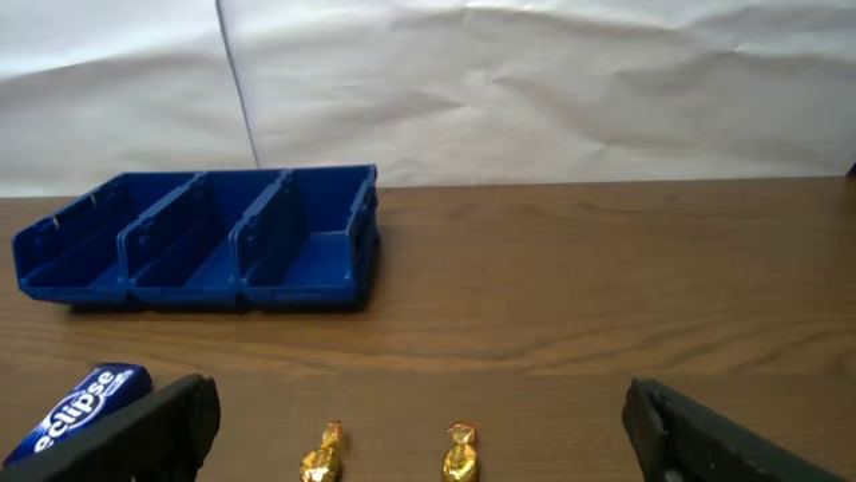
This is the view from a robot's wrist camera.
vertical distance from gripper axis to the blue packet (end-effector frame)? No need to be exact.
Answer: 6 inches down.
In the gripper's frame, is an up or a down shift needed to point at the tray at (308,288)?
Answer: Down.
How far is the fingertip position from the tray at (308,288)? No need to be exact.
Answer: 11 inches.
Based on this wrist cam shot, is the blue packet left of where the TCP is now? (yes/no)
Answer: Yes.
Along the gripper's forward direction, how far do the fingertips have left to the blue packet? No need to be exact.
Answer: 5 inches.
